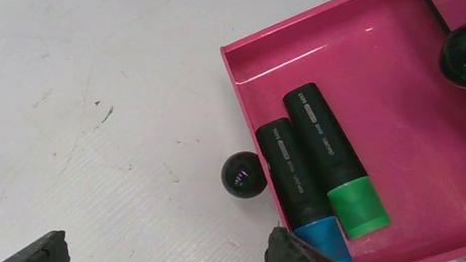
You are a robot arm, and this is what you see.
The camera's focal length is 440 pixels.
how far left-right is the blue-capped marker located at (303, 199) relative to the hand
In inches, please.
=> 3.3 in to the right.
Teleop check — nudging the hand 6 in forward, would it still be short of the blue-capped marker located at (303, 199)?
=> No.
